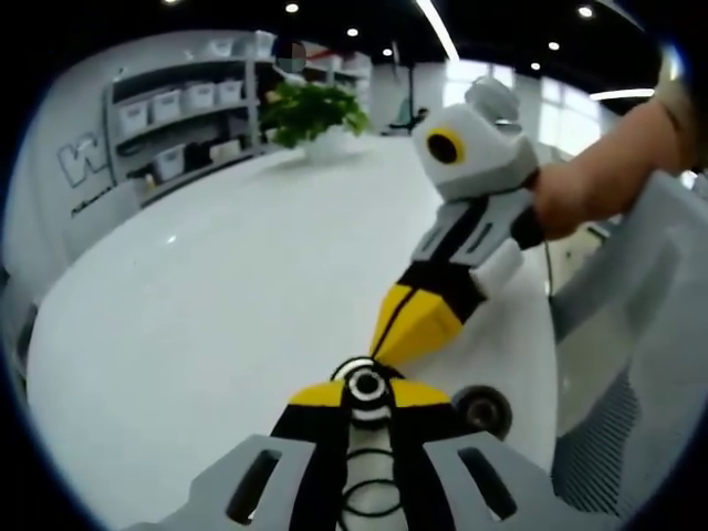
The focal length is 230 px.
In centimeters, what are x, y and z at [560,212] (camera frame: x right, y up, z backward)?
(14.8, 4.3, -12.5)

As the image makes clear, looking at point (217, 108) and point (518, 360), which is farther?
point (217, 108)

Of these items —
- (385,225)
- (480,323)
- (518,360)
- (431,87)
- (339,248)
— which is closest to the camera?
(518,360)

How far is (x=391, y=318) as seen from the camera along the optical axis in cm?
13.4

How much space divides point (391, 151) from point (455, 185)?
2.821ft

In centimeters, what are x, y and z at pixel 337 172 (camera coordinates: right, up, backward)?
(-6.5, 26.7, -59.3)

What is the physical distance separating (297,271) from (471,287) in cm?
18.4

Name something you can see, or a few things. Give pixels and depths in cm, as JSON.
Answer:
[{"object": "wheel", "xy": [365, 385], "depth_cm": 11.9}]

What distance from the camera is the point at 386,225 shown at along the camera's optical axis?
324mm

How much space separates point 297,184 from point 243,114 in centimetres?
251.7

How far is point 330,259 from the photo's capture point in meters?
0.261

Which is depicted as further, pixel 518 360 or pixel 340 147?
pixel 340 147

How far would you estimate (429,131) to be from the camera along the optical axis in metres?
0.129

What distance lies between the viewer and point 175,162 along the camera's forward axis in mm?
1436

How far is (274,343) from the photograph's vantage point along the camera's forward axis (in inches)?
6.76

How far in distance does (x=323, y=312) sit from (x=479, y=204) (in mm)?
151

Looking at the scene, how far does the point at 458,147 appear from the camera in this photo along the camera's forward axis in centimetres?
12.3

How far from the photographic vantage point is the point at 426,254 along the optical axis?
153mm
